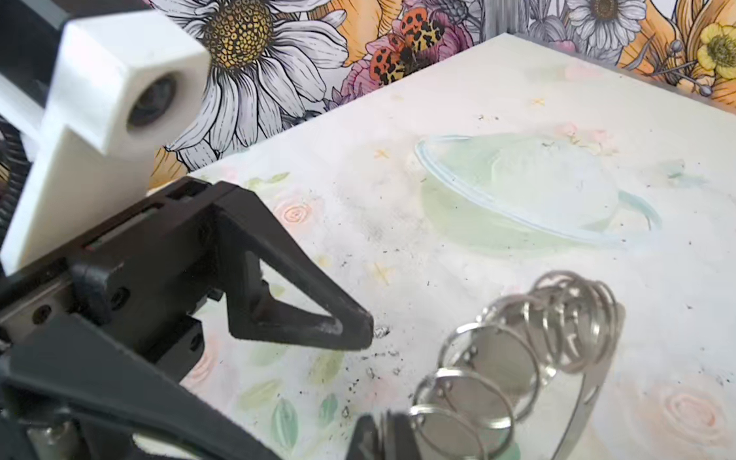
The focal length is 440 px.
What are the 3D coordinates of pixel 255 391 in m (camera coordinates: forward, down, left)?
(0.359, 0.116, 0.087)

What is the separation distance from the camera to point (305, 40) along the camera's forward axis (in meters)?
0.637

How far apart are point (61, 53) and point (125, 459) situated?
0.116 metres

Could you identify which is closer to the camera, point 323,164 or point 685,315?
point 685,315

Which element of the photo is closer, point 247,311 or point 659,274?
point 247,311

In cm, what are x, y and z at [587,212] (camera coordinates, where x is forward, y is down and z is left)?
(41.7, -1.7, -21.2)

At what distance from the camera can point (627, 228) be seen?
1.292 feet

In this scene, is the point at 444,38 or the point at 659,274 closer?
the point at 659,274

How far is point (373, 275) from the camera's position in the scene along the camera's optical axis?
0.416m

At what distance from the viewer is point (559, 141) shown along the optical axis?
497 mm

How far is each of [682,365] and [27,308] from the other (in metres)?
0.367

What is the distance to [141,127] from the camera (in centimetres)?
12.9

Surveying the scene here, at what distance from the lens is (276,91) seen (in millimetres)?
658

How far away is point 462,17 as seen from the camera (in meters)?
0.740

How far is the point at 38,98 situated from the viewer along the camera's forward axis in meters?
0.116

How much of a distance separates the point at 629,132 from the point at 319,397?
42.5 cm

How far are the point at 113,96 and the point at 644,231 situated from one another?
16.44 inches

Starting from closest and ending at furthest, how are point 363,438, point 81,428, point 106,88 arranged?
point 363,438
point 106,88
point 81,428

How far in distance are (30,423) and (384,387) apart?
0.245 meters

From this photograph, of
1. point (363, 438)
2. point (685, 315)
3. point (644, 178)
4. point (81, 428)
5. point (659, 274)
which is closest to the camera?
point (363, 438)

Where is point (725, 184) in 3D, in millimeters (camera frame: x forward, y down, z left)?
(405, -41, -342)

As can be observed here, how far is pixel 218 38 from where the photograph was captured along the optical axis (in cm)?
58.4

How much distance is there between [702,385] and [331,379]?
10.14 inches
